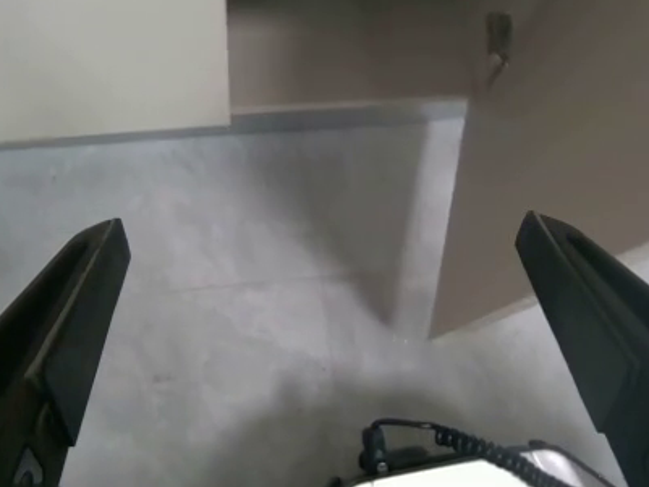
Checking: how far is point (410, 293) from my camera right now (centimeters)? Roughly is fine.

Measured from the camera, point (410, 293) is 86cm away.

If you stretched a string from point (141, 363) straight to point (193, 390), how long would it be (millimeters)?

Point (193, 390) lies at a distance from point (141, 363) of about 87mm.

